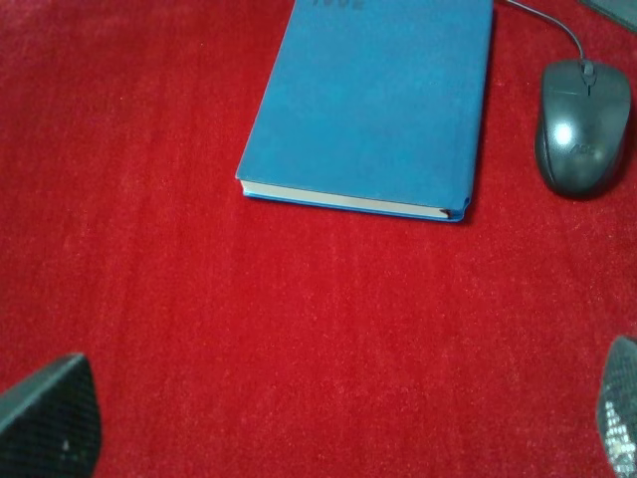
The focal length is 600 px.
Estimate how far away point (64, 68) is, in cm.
50.9
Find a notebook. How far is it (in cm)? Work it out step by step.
Pixel: (365, 126)
Endpoints: (267, 87), (481, 112)
Size in the image = √((481 - 267)² + (112 - 87)²) = 215 px
Physical size ≈ 15.4 cm
Depth = focal length · physical size / size in the image = 600 · 15.4 / 215 = 43.0 cm
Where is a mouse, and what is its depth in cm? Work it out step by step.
Pixel: (584, 109)
Endpoints: (574, 197), (589, 61)
Size in the image = √((589 - 574)² + (197 - 61)²) = 137 px
Physical size ≈ 9.6 cm
Depth = focal length · physical size / size in the image = 600 · 9.6 / 137 = 42.0 cm
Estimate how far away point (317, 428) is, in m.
0.337
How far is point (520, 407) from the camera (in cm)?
33.2
